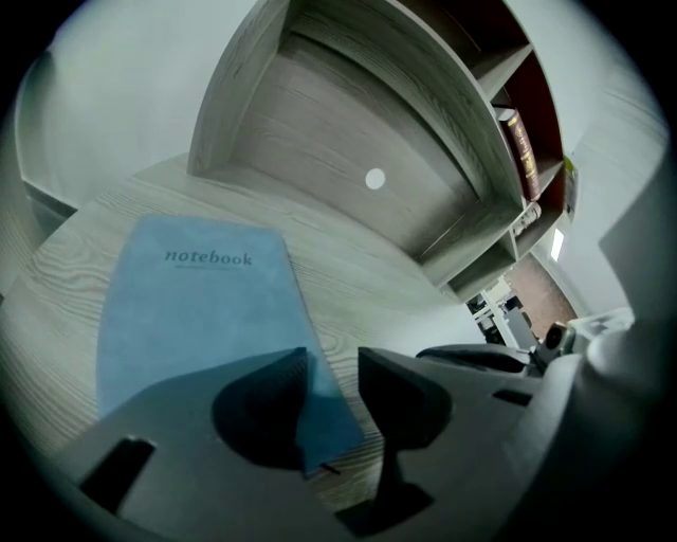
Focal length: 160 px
The depth of the blue notebook at (195,308) is 81mm.
From the viewpoint of this photo, the spot at (456,247) is 407mm away.
In this image, the depth of the spot at (240,250) is roughly 134mm.
The estimated depth of the spot at (236,209) from the camera is 178mm.
The range from the camera to the spot at (389,227) is 429mm.
The distance from the camera to the spot at (307,223) comes out to 249mm.
The spot at (227,187) sits 194mm from the camera.
Along the camera's viewing axis, the spot at (361,281) is 230mm out.
